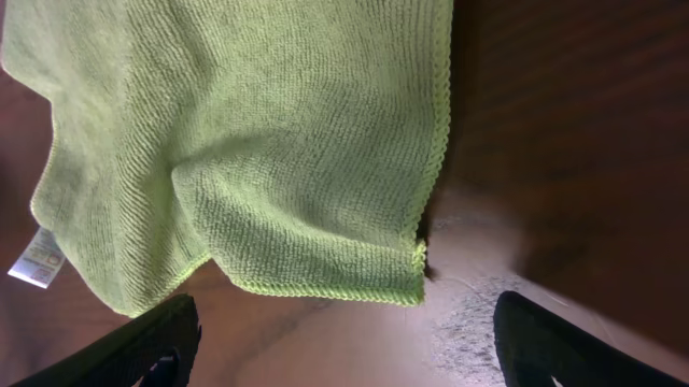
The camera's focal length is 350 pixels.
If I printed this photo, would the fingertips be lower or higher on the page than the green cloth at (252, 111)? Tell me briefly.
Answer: The fingertips are lower in the photo.
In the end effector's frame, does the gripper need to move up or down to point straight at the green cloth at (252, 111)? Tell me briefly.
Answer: Shift up.
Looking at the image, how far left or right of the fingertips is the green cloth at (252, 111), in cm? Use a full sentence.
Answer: With respect to the gripper tips, the lateral displacement of the green cloth at (252, 111) is 3.8 centimeters to the left.
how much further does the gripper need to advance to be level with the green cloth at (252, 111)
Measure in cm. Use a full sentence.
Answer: In the gripper's forward direction, the gap from the tips to the green cloth at (252, 111) measures 7.6 centimeters.
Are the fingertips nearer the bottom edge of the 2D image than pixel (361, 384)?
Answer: No.
